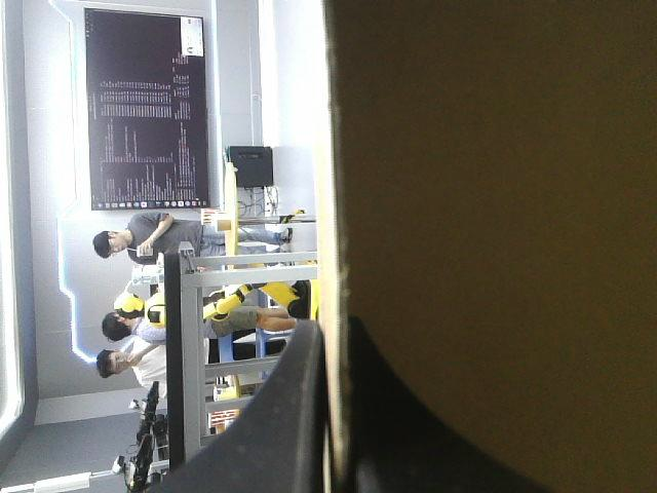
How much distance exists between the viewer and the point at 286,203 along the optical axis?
16.540 ft

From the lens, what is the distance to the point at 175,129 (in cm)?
517.5

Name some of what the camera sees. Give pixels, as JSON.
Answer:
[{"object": "board", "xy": [493, 205]}]

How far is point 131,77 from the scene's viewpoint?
16.530 ft

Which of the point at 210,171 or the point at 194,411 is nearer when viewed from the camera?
the point at 194,411

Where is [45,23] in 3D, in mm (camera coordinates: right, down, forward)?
(-2608, -1855, 4799)

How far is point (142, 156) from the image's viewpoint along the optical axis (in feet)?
16.755

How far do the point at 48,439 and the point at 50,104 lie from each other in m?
3.127

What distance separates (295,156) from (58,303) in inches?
106.02

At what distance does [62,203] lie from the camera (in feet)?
16.145

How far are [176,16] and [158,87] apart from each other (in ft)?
2.400

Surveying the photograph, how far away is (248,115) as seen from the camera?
5.382 metres

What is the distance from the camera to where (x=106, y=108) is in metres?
4.988

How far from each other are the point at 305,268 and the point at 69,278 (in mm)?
3821

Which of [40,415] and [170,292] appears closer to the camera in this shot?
[170,292]

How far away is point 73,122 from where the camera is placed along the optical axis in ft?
16.113

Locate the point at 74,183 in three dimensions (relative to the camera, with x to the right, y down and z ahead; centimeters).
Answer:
(-241.3, -36.6, 493.8)
